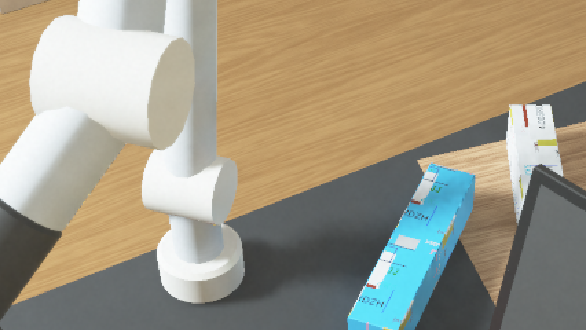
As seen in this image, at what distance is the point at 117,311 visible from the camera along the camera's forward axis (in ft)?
3.300

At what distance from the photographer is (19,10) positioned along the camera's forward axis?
242.5 centimetres

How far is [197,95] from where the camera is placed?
0.904 metres

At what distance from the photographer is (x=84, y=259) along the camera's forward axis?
1932 mm

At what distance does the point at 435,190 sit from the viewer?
1.032 m

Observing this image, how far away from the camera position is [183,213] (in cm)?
94.9

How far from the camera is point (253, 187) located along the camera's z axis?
2035 millimetres
